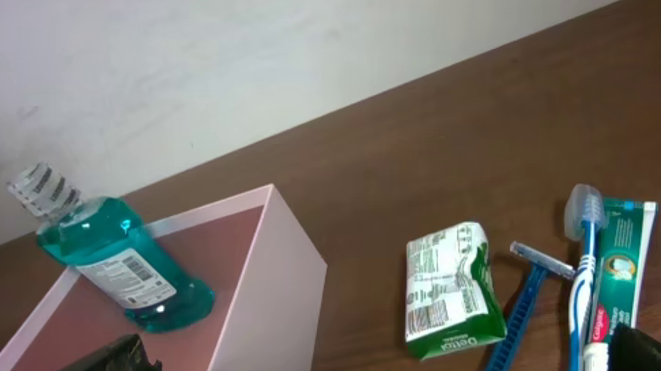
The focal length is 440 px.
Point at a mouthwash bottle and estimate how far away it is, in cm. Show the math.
Position in the image: (94, 234)
Opposite edges: (20, 174), (199, 319)
Size in pixels = √((199 - 20)² + (319 - 174)²) = 230 px
Actual size ≈ 17.3 cm
Distance from the camera = focal length · actual size / size in pixels = 440 · 17.3 / 230 = 33.1 cm
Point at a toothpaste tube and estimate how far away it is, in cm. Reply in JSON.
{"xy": [626, 237], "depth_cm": 26.5}
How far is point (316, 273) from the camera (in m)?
0.35
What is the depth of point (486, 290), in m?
0.26
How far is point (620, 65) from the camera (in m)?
0.43
